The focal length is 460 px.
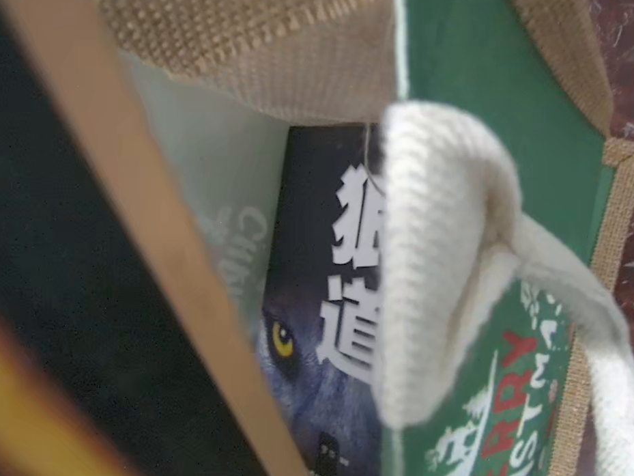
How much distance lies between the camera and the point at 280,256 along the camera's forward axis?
10.46 inches

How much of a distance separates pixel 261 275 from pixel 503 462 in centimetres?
17.0

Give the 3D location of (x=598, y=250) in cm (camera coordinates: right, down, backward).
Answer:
(15.6, 0.6, -23.4)

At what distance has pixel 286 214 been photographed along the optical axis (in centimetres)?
26.6

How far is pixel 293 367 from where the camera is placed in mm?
247

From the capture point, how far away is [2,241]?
0.223 ft

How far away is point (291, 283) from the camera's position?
0.26 m

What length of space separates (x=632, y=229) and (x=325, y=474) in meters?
0.20

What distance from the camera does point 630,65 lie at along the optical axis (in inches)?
9.32

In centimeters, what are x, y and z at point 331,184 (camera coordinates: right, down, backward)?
(0.9, -2.5, -23.9)

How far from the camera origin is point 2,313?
0.07m

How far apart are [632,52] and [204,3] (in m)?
0.25

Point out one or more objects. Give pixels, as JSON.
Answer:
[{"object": "white rope handle", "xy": [455, 268]}]

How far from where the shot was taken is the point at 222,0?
9.0 cm
